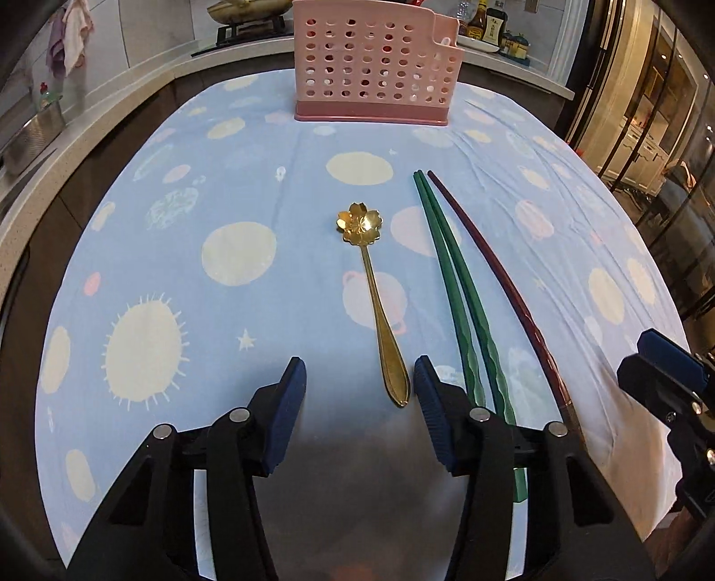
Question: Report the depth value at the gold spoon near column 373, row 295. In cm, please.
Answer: Around 14.7 cm.

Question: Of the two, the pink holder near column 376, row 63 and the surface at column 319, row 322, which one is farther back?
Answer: The pink holder near column 376, row 63, I'd say.

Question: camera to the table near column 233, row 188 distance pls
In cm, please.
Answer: About 18.8 cm.

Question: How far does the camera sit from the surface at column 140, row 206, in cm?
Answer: Looks like 17.8 cm.

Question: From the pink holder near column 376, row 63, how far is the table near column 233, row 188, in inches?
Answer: It comes to 7.4 in.

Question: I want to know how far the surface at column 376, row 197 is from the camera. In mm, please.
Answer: It's about 189 mm away.

